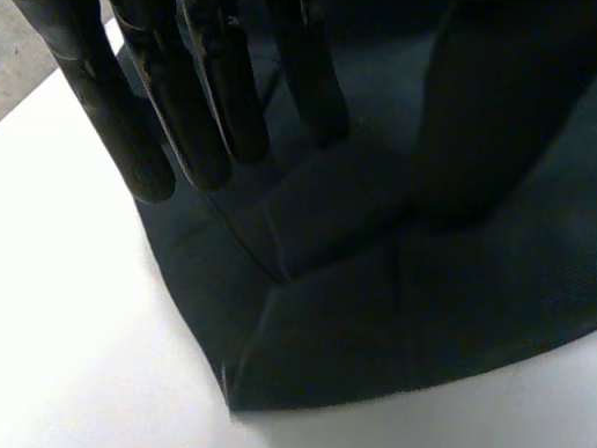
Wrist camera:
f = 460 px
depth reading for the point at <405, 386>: 11.5 cm.
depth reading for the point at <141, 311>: 17.2 cm.
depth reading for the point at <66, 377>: 16.6 cm.
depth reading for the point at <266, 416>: 12.5 cm.
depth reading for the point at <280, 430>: 12.2 cm.
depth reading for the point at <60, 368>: 17.0 cm.
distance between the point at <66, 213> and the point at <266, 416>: 18.6 cm.
